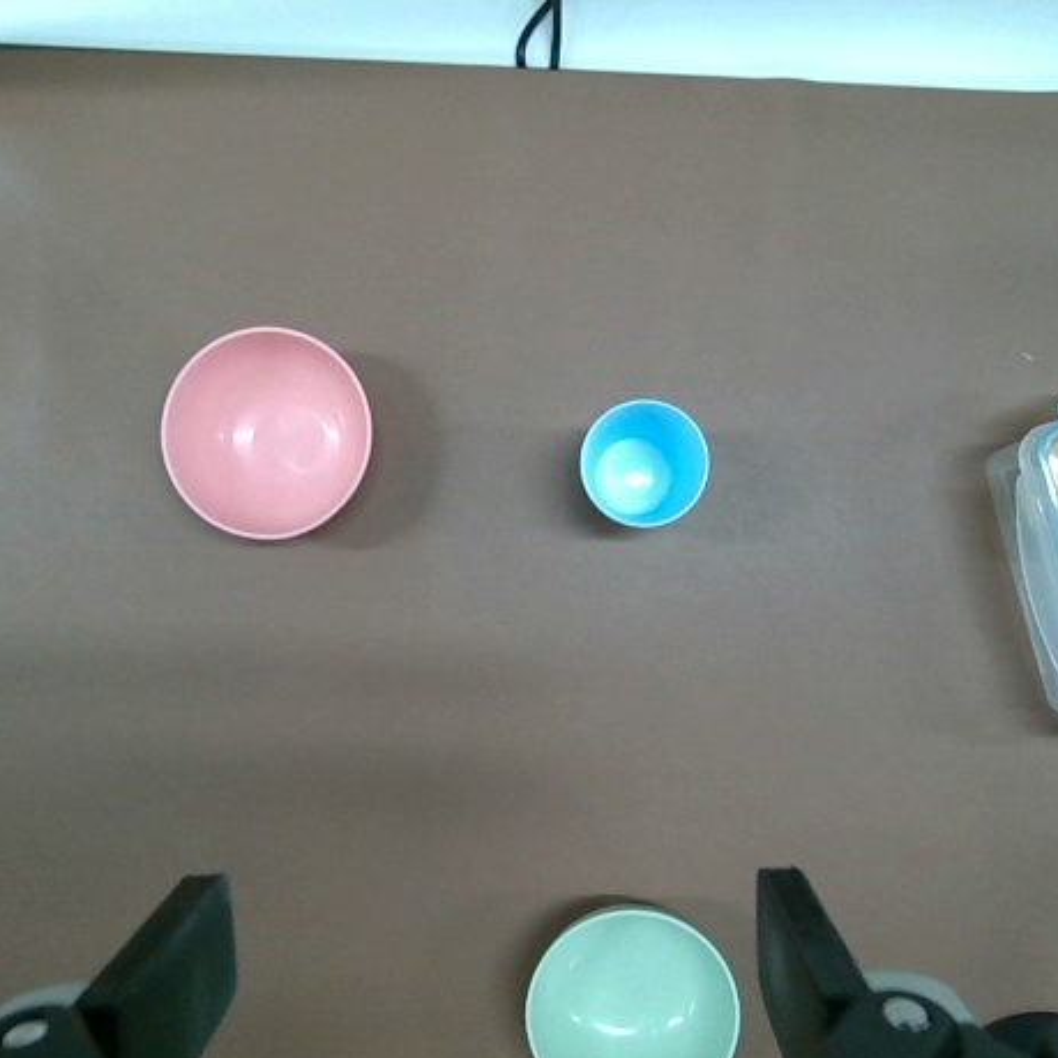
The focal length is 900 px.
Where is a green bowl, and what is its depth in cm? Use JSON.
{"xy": [635, 1001], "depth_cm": 60.8}
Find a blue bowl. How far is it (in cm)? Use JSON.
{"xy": [646, 455], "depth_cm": 61.3}
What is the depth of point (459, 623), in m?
0.61
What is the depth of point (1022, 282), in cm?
61.4
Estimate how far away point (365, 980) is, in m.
0.61
